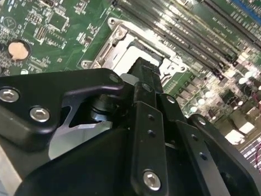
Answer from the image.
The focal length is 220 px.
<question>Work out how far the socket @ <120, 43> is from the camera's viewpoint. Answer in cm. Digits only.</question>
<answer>22.6</answer>
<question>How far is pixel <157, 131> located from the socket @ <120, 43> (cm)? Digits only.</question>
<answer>15.4</answer>
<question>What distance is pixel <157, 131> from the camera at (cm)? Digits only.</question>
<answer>9.0</answer>
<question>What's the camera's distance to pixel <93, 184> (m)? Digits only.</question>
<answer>0.064</answer>
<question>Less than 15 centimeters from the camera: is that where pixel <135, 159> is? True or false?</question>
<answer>True</answer>
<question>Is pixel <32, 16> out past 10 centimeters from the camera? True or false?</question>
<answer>True</answer>
